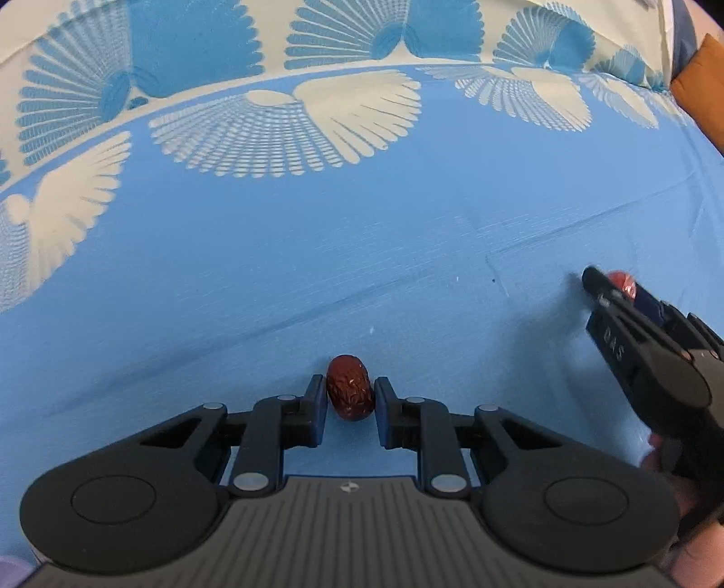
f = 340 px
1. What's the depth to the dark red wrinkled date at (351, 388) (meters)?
Somewhere near 0.141 metres.
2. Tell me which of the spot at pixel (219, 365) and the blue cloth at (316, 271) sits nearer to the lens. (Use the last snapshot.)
The spot at pixel (219, 365), it seems.
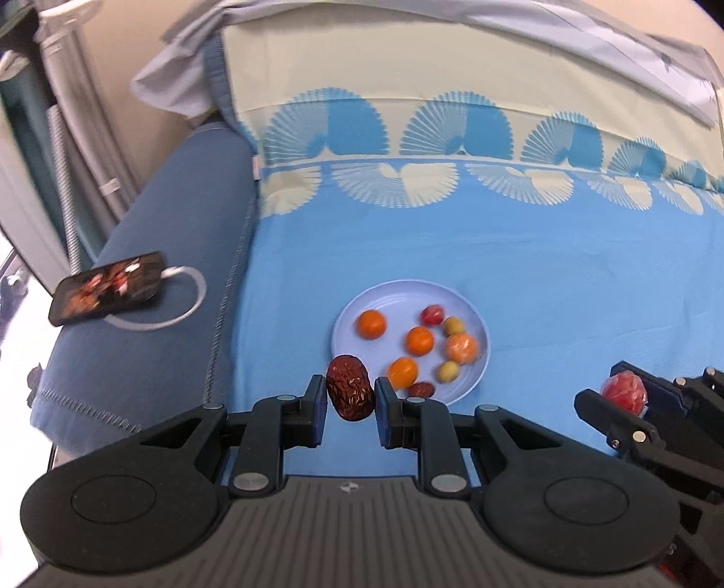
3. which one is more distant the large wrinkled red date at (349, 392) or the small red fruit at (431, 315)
The small red fruit is more distant.
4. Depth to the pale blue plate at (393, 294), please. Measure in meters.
I'd say 0.482 metres.
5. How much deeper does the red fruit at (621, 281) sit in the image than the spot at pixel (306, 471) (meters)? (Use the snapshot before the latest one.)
0.026 metres farther.
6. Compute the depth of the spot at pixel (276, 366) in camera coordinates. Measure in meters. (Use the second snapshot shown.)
That's 0.430 metres.
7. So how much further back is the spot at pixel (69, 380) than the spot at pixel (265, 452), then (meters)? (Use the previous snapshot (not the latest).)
That's about 0.093 metres.
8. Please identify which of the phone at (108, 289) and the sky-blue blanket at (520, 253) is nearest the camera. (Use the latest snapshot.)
The phone is closest.
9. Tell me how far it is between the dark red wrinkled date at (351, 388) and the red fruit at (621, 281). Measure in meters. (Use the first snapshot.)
Straight line: 0.201 metres.
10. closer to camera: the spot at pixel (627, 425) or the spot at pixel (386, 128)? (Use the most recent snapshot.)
The spot at pixel (627, 425) is closest.
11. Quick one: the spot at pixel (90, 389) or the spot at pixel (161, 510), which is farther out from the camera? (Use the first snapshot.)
The spot at pixel (90, 389) is more distant.
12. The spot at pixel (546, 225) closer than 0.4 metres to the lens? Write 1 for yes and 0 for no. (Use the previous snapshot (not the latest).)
1
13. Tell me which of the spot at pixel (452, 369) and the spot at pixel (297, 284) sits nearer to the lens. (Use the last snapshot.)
It looks like the spot at pixel (452, 369) is nearer.
